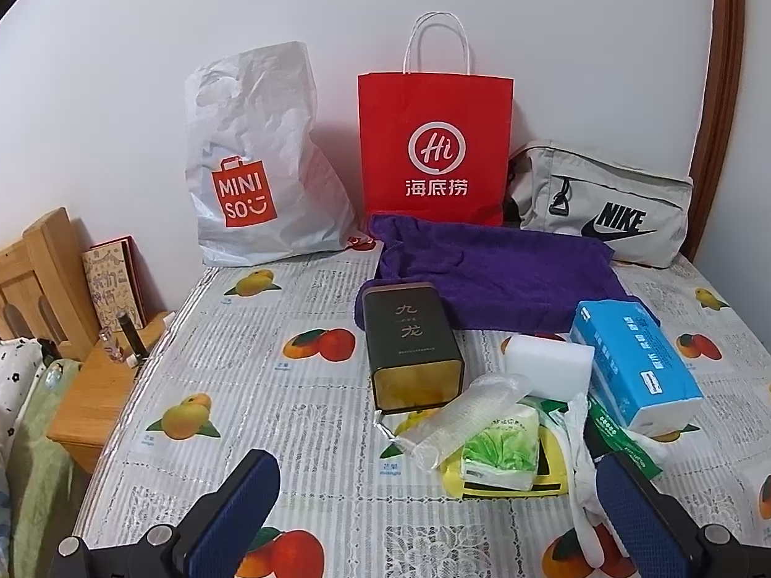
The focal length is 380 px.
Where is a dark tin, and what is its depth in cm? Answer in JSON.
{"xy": [412, 346], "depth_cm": 33.0}
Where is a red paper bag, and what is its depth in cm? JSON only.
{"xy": [437, 145], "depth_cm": 51.1}
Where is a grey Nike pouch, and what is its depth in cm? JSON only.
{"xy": [606, 219], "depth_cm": 56.0}
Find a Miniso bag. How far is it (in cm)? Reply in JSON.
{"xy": [254, 163], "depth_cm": 40.9}
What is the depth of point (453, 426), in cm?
28.3
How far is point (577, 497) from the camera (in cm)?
27.1
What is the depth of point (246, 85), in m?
0.339
